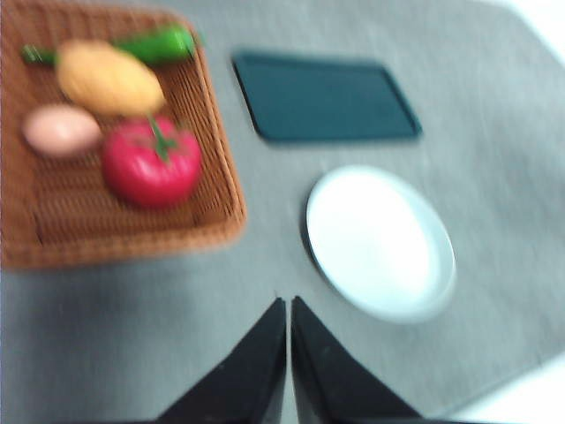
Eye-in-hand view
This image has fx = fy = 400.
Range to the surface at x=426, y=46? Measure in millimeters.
765 millimeters
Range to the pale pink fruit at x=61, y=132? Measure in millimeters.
346 millimeters
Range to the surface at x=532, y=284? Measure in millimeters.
526 millimeters
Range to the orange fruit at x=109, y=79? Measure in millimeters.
366 millimeters
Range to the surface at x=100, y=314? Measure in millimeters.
326 millimeters
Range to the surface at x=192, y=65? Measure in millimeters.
429 millimeters
